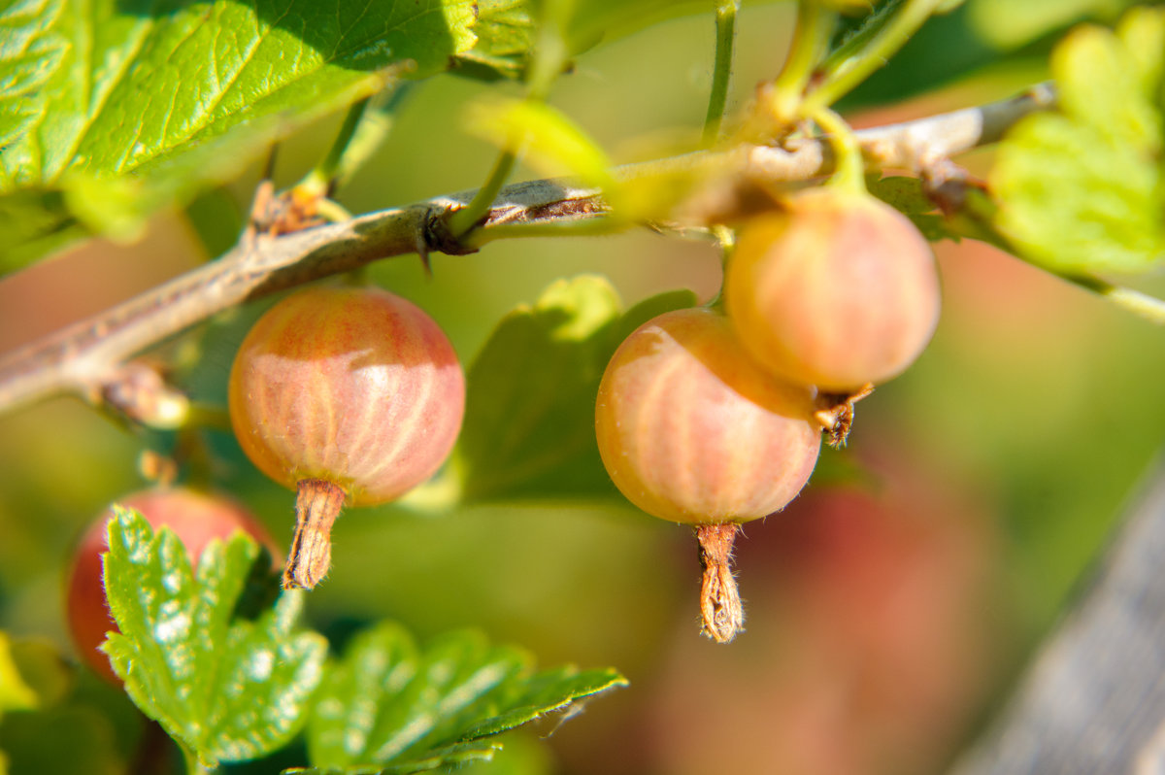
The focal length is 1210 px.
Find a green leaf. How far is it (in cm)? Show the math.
Position in the image: (205, 645)
Edge pixels: (110, 523), (284, 742)
Size in pixels = sqrt((284 - 110)**2 + (742 - 523)**2) = 280 px
Real size ~ 2.1 cm
Depth = focal length * real size / size in pixels = 1210 * 2.1 / 280 = 9.1 cm
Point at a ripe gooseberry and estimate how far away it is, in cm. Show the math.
Position in the image: (703, 439)
Edge pixels: (665, 314), (742, 622)
Size in pixels = sqrt((742 - 665)**2 + (622 - 314)**2) = 317 px
Real size ~ 2.0 cm
Depth = focal length * real size / size in pixels = 1210 * 2.0 / 317 = 7.6 cm
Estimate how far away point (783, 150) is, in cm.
7.9
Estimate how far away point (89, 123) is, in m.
0.094
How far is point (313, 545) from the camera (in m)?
0.086
